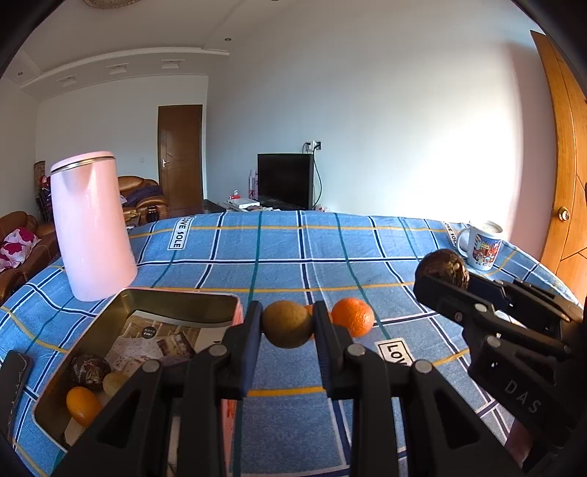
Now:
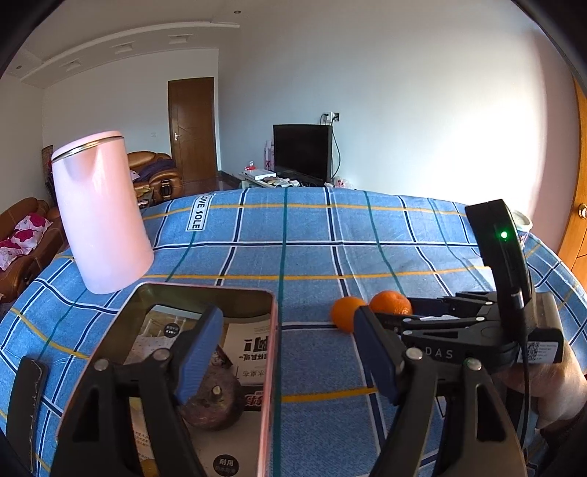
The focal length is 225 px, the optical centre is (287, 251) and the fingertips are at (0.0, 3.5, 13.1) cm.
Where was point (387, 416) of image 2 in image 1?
[348, 412]
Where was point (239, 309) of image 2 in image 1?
[210, 315]
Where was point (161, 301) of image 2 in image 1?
[141, 307]
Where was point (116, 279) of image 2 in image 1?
[102, 287]
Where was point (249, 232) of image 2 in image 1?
[225, 252]
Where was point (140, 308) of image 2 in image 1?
[122, 313]
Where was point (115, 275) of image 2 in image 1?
[101, 284]
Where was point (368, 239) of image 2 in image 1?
[337, 256]
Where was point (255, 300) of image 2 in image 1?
[225, 306]
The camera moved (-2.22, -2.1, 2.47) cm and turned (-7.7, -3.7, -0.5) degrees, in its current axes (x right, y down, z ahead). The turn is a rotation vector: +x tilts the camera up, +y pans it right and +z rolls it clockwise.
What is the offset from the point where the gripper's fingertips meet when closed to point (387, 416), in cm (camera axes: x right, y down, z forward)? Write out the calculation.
Same point in image 1: (348, 412)
Lens distortion: too large to triangulate
Depth by eye ≈ 12.9 cm
Right of the camera ≈ 8.0 cm
Down from the camera ≈ 13.1 cm
From the fingertips = (right, down, depth) − fingertips = (8.0, 13.1, 12.9) − (0.0, 3.5, 13.1) = (8.0, 9.6, -0.2) cm
Would the fingertips close on that exact spot? no
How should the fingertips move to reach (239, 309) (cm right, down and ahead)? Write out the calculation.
Same point in image 1: (210, 315)
Lens distortion: too large to triangulate
Depth by eye ≈ 21.5 cm
Right of the camera ≈ -4.7 cm
Down from the camera ≈ 5.8 cm
From the fingertips = (right, down, depth) − fingertips = (-4.7, 5.8, 21.5) − (0.0, 3.5, 13.1) = (-4.7, 2.3, 8.4) cm
Would the fingertips close on that exact spot? no
